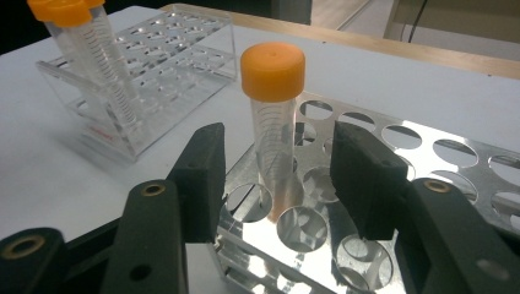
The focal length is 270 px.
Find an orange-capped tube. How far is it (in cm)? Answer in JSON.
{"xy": [274, 59], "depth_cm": 8.2}
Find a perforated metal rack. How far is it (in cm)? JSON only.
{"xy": [298, 252], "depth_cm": 9.4}
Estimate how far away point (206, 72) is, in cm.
27.2
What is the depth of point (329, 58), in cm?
34.5
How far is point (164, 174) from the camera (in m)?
0.216
